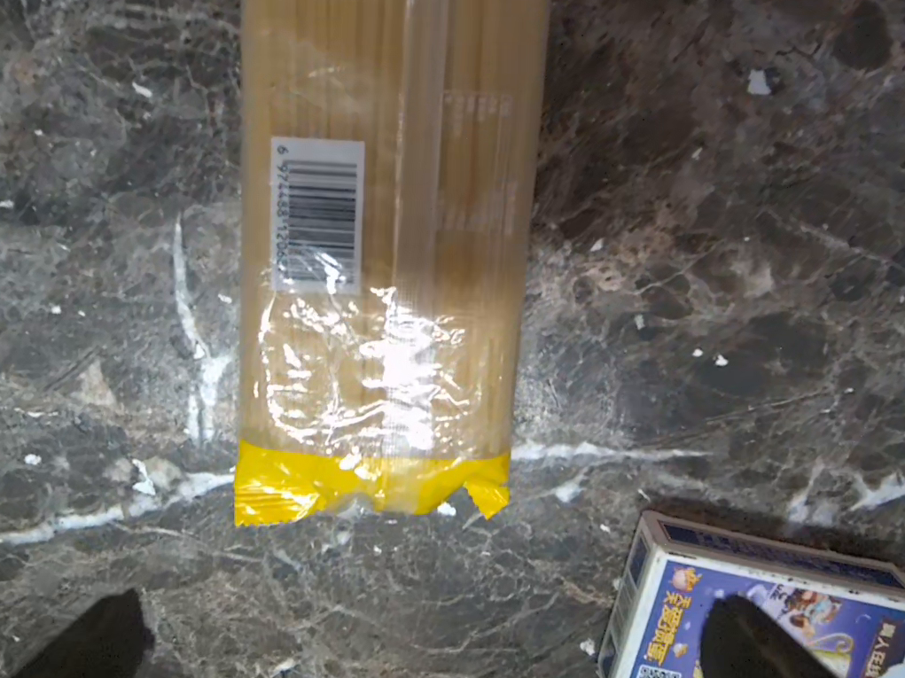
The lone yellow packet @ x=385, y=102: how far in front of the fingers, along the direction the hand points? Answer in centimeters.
9.1cm
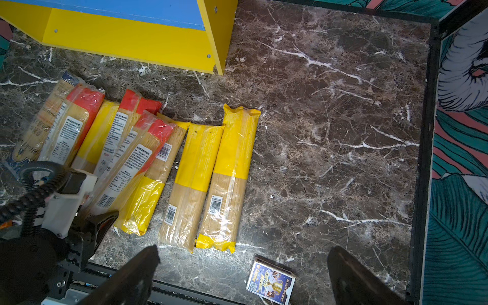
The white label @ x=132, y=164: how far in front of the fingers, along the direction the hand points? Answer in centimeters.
25.7cm
